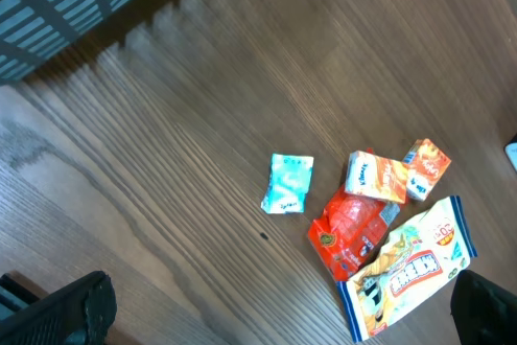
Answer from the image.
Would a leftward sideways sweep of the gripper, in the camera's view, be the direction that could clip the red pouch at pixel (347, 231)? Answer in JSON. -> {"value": "no"}
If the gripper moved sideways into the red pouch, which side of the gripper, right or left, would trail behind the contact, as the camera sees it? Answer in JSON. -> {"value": "left"}
